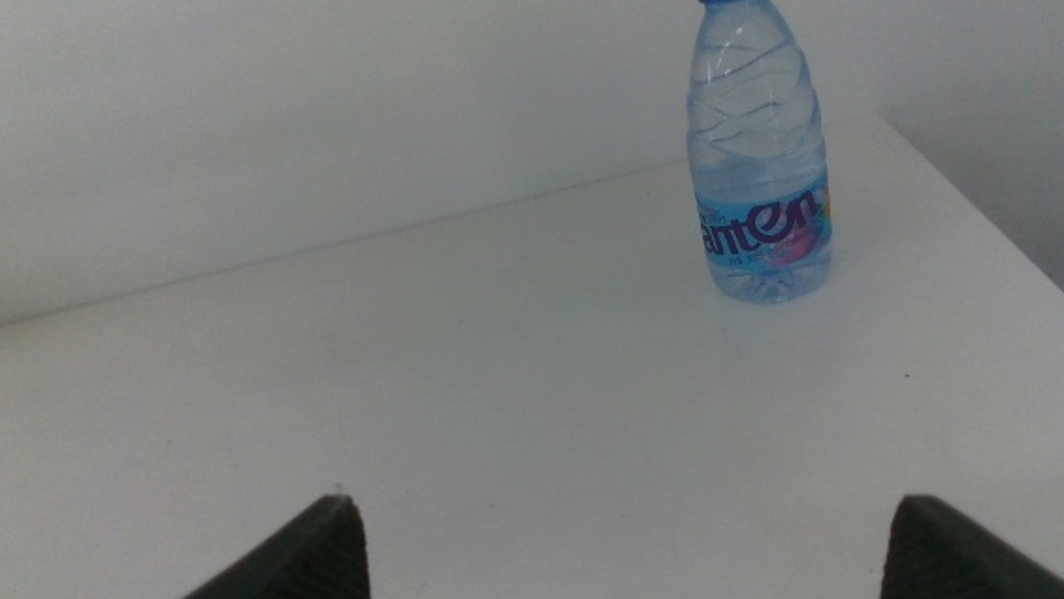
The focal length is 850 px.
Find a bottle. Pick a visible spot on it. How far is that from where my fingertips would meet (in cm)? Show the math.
Where the fingertips would meet: pixel (620, 567), depth ≈ 11.9 cm
Bottle: pixel (757, 151), depth ≈ 39.5 cm
Ahead = object depth - fingertip depth = 39.5 - 11.9 = 27.6 cm
Right of the fingertips ≈ 8.1 cm
Down from the fingertips ≈ -11.8 cm
Straight-line distance = sqrt(ahead^2 + right^2 + down^2) = sqrt(27.6^2 + 8.1^2 + (-11.8)^2) = 31.1 cm
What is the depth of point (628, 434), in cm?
37.7
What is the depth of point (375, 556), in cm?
34.9
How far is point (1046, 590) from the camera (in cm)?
8.9
